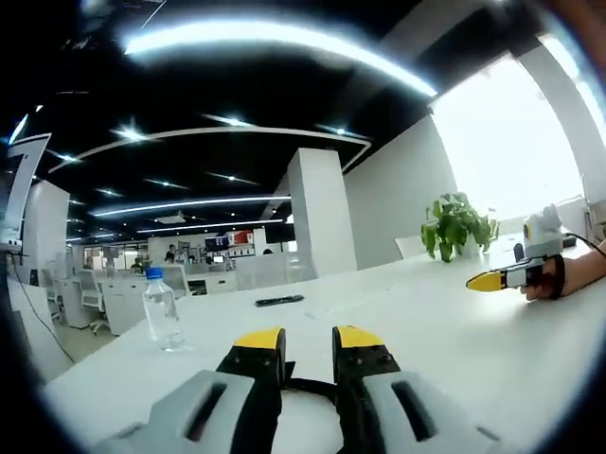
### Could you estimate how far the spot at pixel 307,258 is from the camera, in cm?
~114.1 centimetres.

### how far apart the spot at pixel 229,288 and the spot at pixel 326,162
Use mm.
~2401 millimetres.

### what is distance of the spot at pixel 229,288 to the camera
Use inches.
~80.7 inches.

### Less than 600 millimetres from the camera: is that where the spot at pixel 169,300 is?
Yes.

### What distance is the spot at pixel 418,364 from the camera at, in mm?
~159 millimetres.

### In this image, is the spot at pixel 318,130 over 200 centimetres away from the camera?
Yes.

